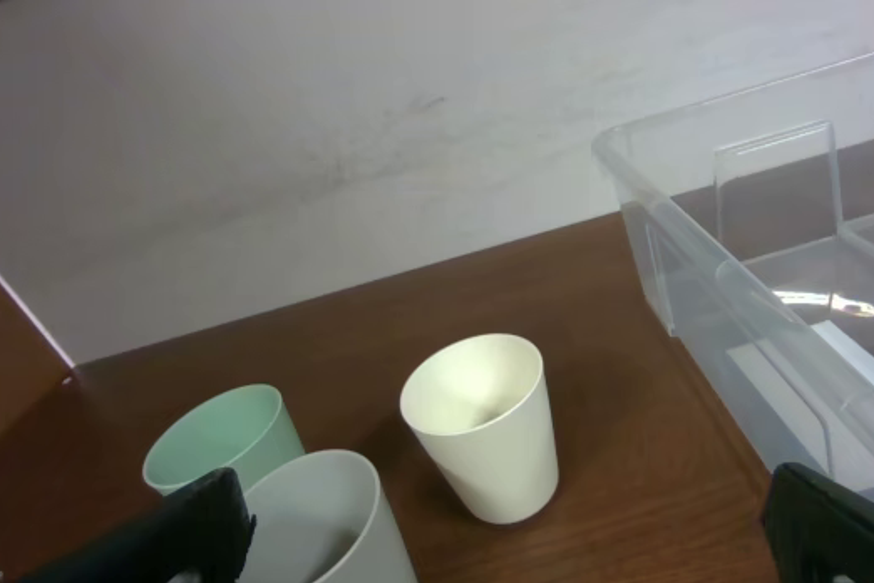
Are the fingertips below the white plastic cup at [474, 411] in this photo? Yes.
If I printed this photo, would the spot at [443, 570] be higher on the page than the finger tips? No.
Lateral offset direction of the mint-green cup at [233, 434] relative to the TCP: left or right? Left.
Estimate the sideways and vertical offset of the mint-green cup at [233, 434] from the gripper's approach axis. 0.173 m left, 0.150 m down.
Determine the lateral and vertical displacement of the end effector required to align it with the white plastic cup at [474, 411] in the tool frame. 0.022 m left, 0.131 m down.
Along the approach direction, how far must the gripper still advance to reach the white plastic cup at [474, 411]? 0.195 m.
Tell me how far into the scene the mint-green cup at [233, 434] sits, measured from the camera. 0.338 m.
